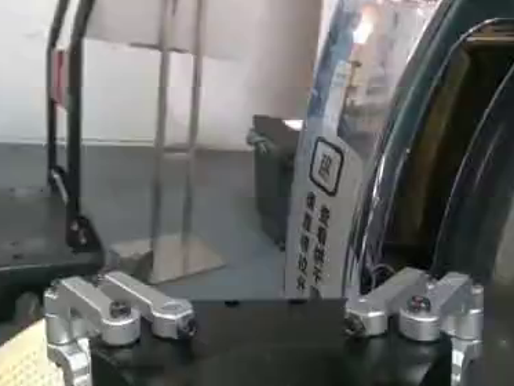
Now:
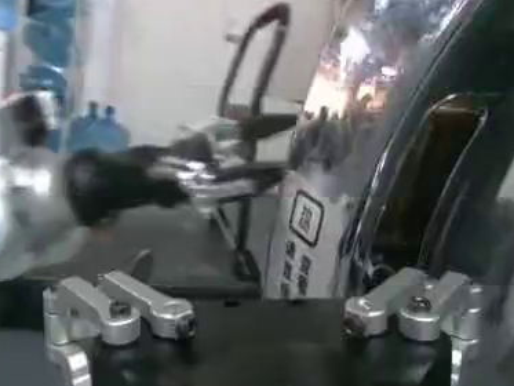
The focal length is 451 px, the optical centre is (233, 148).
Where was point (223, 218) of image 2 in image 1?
[63, 181]
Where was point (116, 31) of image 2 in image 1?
out of view
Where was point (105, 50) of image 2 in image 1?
out of view
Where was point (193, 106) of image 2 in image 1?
[35, 57]
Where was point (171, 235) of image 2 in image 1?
out of view
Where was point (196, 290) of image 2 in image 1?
[21, 271]
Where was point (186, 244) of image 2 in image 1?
[16, 216]
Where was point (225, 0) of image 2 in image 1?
out of view
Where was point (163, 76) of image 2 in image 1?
out of view
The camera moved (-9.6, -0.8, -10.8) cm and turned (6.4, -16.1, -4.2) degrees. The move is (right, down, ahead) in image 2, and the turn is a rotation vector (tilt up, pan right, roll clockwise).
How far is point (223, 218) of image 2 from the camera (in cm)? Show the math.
In image 1: (63, 181)
Lens distortion: small
Corrected for the turn = (63, 181) rotated by (-6.4, 16.1, 4.2) degrees = (192, 221)
Shift in x = 192 - 223 = -31 px
Pixels from centre = 192 - 233 = -41 px
Depth = (focal length * move right - pixels from centre * move ahead) / shift = (451 * (-9.6) - (-41) * (-10.8)) / (-31) = (-4329.6 - 442.8) / (-31) = -4772.4 / (-31) = 153.9 cm
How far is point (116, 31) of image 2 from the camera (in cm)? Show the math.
In image 1: out of view, so can't triangulate
Depth: about 312.5 cm
